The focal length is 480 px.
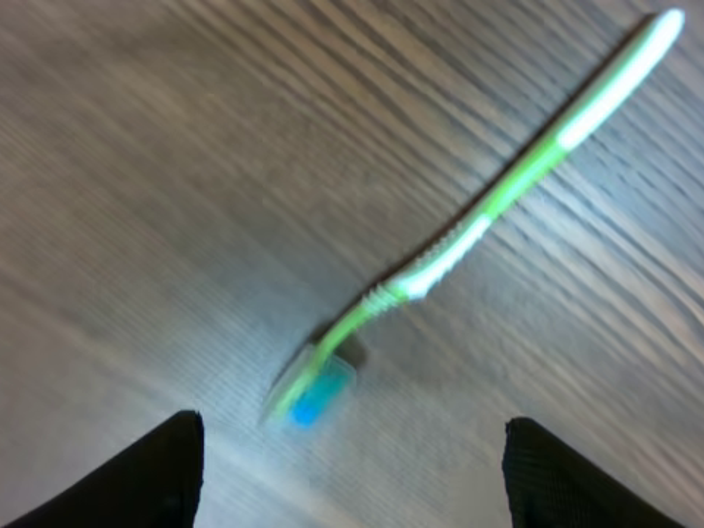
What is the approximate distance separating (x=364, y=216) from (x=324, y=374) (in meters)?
0.06

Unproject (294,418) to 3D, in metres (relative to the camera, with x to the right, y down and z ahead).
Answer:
(-0.022, 0.060, 0.185)

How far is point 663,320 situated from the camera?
6.43 inches

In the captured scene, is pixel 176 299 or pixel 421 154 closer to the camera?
pixel 421 154

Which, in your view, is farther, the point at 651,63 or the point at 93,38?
the point at 93,38

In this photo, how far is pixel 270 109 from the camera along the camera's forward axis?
0.16 m

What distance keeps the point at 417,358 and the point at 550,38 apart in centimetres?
11.7

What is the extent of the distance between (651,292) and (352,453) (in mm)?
126

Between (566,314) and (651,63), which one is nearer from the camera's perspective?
(651,63)

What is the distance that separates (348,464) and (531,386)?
0.08 metres

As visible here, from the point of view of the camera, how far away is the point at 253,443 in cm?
19.6

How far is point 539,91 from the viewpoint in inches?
5.99

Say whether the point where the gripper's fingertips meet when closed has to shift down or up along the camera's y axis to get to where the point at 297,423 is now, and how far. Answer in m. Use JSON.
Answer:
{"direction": "down", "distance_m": 0.028}

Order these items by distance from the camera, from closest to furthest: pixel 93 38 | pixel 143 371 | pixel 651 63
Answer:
pixel 651 63, pixel 93 38, pixel 143 371

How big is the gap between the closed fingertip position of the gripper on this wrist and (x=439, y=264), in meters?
0.08

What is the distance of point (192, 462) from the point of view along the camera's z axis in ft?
0.29

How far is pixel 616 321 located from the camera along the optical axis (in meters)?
0.17

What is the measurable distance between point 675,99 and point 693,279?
0.06 metres

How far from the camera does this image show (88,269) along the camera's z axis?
0.615 ft

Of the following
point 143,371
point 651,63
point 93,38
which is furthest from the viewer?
point 143,371

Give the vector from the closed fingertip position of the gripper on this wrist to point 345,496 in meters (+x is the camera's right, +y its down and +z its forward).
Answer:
(-0.003, 0.062, 0.101)

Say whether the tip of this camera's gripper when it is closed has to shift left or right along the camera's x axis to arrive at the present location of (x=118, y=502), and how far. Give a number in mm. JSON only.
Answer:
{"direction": "left", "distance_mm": 31}

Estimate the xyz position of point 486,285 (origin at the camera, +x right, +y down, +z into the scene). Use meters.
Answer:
(0.048, 0.008, 0.169)

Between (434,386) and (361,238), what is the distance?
0.206 ft

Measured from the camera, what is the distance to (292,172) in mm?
168

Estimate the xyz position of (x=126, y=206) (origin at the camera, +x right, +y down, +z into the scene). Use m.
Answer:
(-0.084, -0.022, 0.179)

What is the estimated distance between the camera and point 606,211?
6.21 inches
